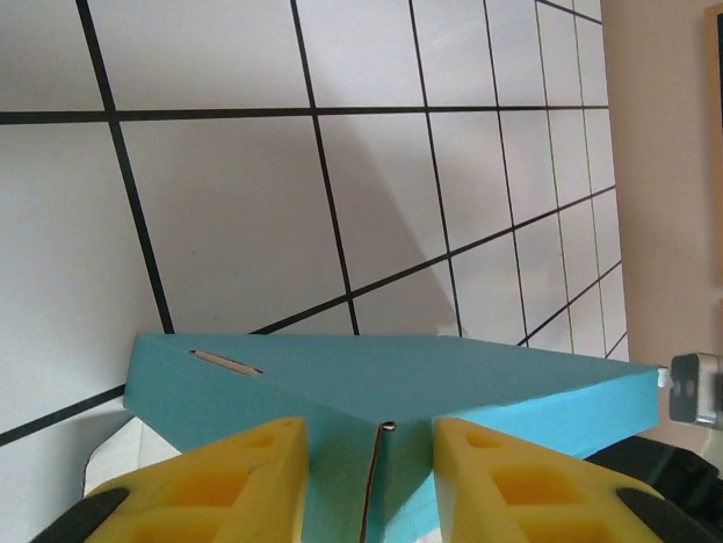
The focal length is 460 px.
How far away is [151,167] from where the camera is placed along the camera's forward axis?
18.0cm

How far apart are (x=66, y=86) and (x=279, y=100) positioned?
9.1 centimetres

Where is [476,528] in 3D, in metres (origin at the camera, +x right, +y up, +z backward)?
(0.015, -0.034, -0.061)

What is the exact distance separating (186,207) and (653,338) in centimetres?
67.3

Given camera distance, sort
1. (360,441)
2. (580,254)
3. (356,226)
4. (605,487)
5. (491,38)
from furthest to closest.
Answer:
(580,254)
(491,38)
(356,226)
(360,441)
(605,487)

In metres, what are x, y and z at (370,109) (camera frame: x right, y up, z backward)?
(0.005, 0.095, -0.269)

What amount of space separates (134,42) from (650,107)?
622 millimetres

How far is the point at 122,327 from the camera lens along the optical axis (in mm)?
172

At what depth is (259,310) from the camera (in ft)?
0.70

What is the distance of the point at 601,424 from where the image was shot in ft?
0.53

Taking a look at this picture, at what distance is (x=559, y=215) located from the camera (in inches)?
18.34

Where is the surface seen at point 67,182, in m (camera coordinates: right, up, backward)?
(-0.103, 0.031, -0.160)

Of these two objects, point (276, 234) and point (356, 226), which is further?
point (356, 226)

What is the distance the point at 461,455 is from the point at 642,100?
26.16 inches

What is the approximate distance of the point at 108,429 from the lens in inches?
6.64

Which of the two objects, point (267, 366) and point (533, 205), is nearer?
point (267, 366)

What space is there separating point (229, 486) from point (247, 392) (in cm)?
4.2

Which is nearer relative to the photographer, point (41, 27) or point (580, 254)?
point (41, 27)

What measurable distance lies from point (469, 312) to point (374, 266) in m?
0.11

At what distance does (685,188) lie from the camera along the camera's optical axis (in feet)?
1.90

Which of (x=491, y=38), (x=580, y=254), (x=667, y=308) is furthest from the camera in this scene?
(x=667, y=308)

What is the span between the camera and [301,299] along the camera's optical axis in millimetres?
232

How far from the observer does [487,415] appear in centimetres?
10.7
